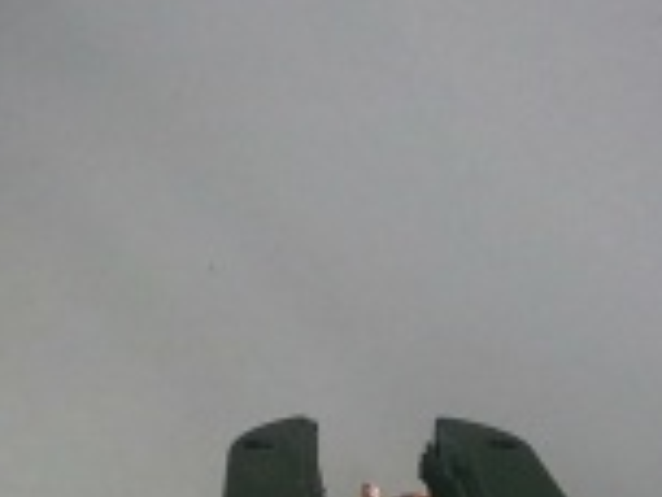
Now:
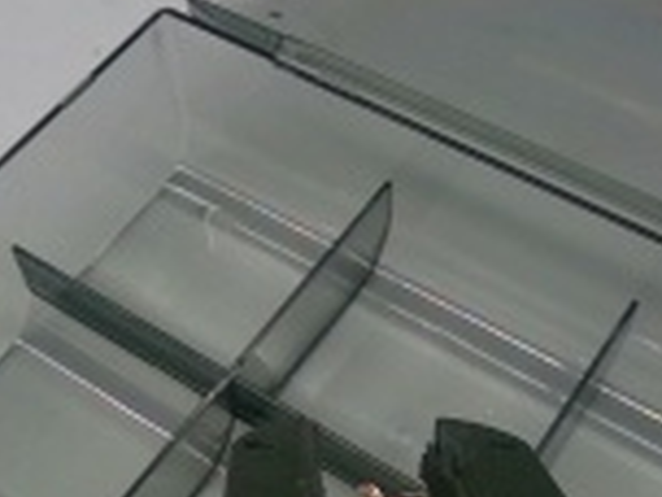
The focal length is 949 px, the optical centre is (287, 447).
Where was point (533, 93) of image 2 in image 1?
out of view
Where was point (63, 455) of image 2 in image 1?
out of view
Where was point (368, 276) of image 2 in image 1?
out of view
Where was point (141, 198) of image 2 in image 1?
out of view
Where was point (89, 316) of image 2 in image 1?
out of view
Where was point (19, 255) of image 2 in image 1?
out of view
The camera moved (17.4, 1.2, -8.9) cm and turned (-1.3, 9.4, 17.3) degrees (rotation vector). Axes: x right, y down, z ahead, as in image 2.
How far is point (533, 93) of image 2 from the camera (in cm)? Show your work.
Same point in image 1: out of view, so can't triangulate
Depth: about 24.5 cm
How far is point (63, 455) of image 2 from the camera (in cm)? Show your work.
Same point in image 1: out of view, so can't triangulate
Depth: about 20.9 cm
